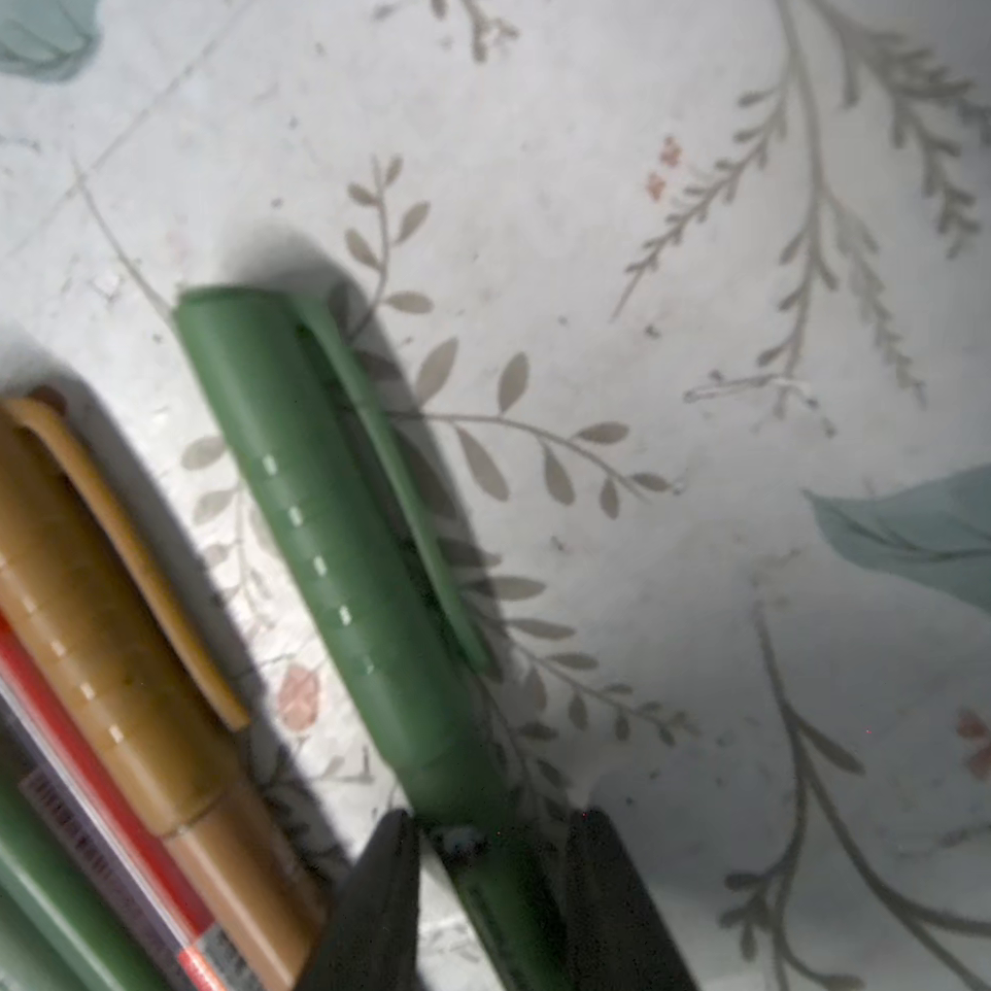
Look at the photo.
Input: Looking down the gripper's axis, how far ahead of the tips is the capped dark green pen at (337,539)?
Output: 0.7 centimetres
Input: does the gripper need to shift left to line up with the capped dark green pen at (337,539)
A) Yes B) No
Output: A)
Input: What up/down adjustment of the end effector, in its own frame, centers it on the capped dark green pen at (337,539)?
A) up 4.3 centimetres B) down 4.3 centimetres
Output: A)
